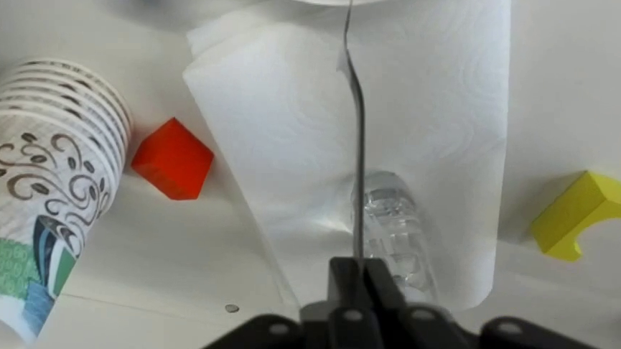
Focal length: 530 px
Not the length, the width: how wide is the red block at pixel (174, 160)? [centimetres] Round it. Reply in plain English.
The estimated width of the red block at pixel (174, 160) is 5 centimetres.

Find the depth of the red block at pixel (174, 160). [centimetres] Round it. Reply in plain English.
The distance from the camera to the red block at pixel (174, 160) is 34 centimetres.

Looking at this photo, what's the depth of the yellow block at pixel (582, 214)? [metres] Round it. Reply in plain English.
Relative to the camera, the yellow block at pixel (582, 214) sits at a depth of 0.37 metres.

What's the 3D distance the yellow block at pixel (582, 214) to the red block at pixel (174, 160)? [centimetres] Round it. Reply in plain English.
The yellow block at pixel (582, 214) and the red block at pixel (174, 160) sit about 28 centimetres from each other.

